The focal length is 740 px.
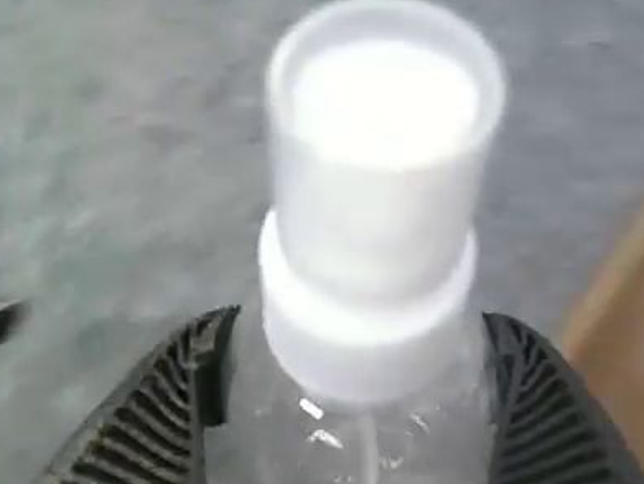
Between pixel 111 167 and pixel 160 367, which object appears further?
pixel 111 167

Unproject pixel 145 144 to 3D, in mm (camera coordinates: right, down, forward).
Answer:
(-78, -44, 337)

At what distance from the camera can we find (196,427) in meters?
0.10

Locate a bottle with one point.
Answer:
(381, 130)

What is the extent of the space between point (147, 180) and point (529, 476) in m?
0.26

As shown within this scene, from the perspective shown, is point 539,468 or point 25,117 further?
point 25,117

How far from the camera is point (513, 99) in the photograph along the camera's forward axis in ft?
1.15

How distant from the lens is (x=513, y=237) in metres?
0.32

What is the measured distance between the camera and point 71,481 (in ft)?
0.31

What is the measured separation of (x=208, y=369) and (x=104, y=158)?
23.8 centimetres

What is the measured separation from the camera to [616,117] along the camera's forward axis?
0.35 m

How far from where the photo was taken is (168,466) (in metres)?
0.10

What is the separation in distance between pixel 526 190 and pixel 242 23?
0.16 meters

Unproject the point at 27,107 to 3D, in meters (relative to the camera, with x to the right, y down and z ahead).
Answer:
(-0.131, -0.060, 0.346)

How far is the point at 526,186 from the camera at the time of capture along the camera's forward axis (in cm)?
33.2

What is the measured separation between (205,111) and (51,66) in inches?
2.93

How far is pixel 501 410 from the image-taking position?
0.11 m

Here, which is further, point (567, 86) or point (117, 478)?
point (567, 86)
